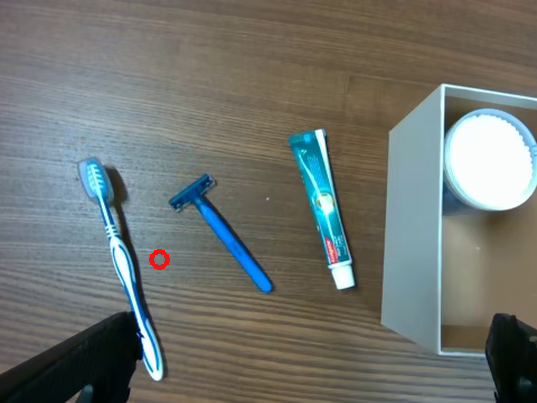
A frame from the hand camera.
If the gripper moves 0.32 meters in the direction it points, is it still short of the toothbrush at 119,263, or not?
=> No.
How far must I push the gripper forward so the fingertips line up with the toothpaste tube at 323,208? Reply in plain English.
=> 0.211 meters in the pointing direction.
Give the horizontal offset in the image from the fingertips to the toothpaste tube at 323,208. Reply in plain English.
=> Roughly 0.008 meters to the right for the toothpaste tube at 323,208.
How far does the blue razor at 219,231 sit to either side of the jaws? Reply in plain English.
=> Just about 0.078 meters to the left.
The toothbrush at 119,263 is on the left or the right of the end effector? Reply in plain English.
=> For the toothbrush at 119,263, it's left.
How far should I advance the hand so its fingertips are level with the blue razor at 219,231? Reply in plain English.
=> The blue razor at 219,231: 0.190 meters.
